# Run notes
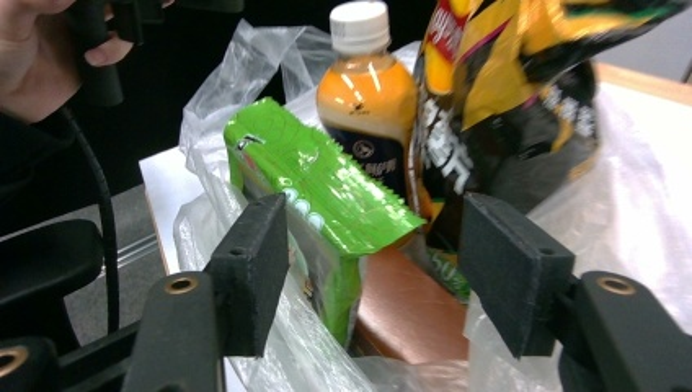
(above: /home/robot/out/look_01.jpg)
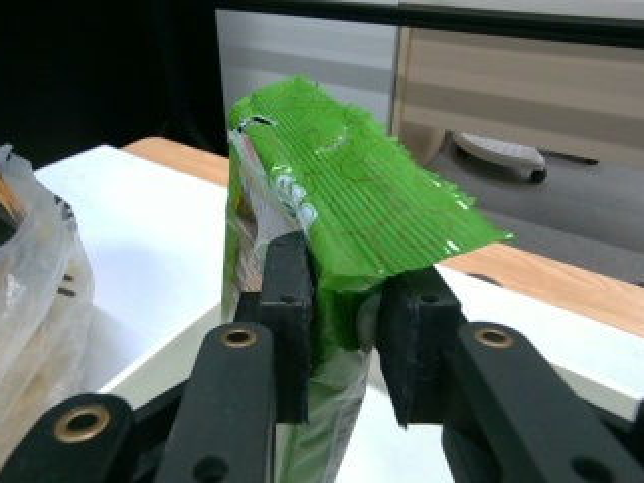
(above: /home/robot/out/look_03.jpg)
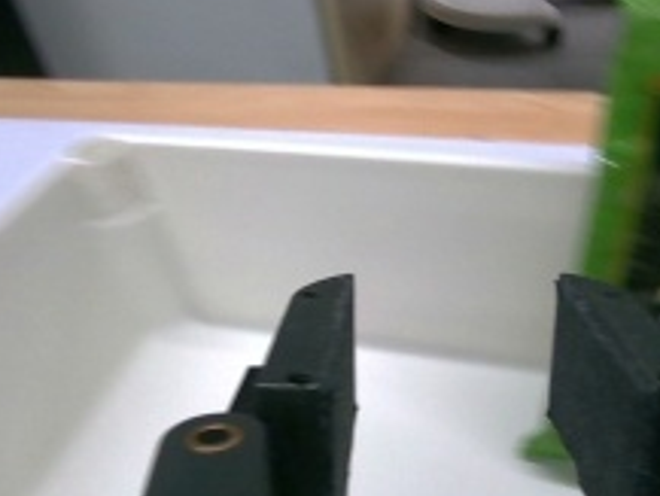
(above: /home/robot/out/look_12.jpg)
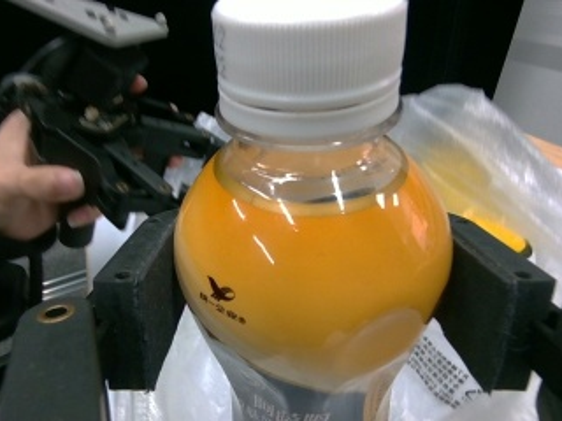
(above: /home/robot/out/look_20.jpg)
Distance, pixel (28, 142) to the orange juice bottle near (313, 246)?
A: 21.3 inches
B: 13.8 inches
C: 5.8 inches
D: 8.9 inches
D
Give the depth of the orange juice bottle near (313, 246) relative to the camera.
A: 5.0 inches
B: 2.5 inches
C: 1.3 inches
B
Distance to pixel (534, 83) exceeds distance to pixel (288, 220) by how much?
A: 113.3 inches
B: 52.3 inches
B
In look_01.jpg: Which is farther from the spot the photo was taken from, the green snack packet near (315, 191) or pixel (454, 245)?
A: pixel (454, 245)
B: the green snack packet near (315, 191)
A
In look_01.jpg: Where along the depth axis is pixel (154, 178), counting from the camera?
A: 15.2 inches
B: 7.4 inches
A
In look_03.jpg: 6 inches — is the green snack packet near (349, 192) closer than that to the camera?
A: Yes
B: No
A
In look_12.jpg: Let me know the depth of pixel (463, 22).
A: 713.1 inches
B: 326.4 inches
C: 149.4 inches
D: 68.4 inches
D
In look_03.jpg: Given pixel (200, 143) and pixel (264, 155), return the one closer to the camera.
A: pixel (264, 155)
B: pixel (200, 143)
A
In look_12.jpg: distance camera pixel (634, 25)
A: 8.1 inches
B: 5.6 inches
B
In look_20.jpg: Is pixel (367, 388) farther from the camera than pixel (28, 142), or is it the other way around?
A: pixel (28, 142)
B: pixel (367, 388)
A
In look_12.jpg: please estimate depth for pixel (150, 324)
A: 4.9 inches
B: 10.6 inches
B
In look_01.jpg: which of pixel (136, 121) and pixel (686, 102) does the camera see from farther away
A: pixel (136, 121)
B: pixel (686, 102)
A
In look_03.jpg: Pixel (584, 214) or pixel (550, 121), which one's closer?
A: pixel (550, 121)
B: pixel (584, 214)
A
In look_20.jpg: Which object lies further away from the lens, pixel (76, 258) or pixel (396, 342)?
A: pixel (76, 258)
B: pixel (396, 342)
A
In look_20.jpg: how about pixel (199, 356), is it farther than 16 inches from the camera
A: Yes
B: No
B
